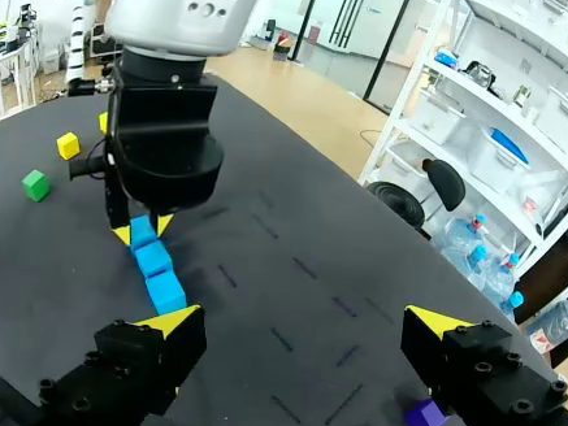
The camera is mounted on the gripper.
For the log: distance between the point at (x=512, y=62) and the point at (x=413, y=37) (feet)? Reply in plain English.
Answer:
The segment joining the point at (x=512, y=62) and the point at (x=413, y=37) has a length of 5.6 ft.
Can you tell me whether the point at (x=229, y=8) or the point at (x=439, y=121) is closer to the camera? Reply in plain English.
Answer:
Checking the point at (x=229, y=8) against the point at (x=439, y=121), the one with less depth is the point at (x=229, y=8).
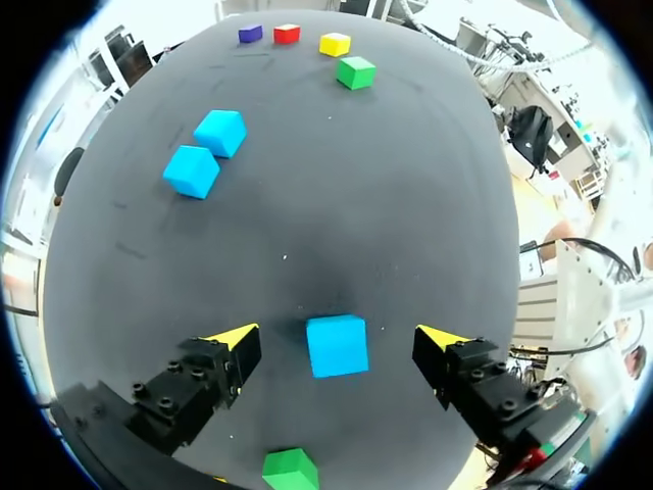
For the log: distance between the point at (x=255, y=267) and the point at (x=212, y=277) (feet)? Reply in plain English.
Answer:
The segment joining the point at (x=255, y=267) and the point at (x=212, y=277) has a length of 0.1 ft.
Can you tell me whether the point at (x=444, y=264) or the point at (x=212, y=277) is closer to the camera? Reply in plain English.
Answer:
Checking the point at (x=444, y=264) against the point at (x=212, y=277), the one with less depth is the point at (x=212, y=277).
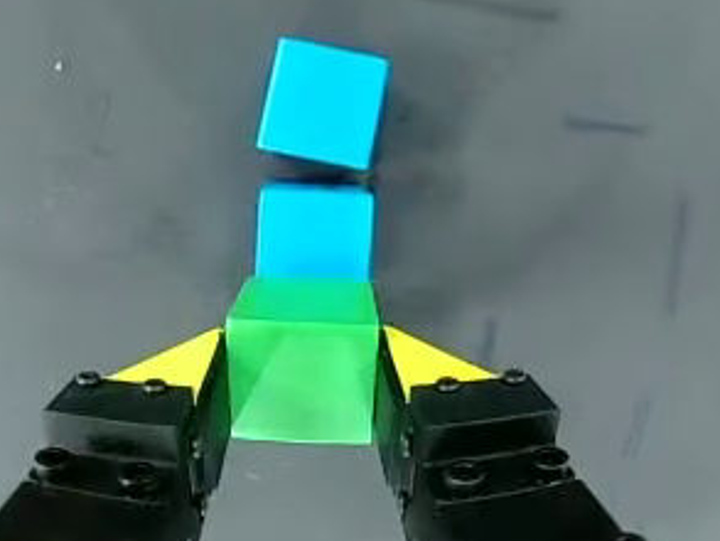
Can you tell me whether the point at (x=645, y=50) or the point at (x=367, y=195) is closer to the camera? Reply in plain English.
Answer:
Checking the point at (x=645, y=50) against the point at (x=367, y=195), the one with less depth is the point at (x=367, y=195).
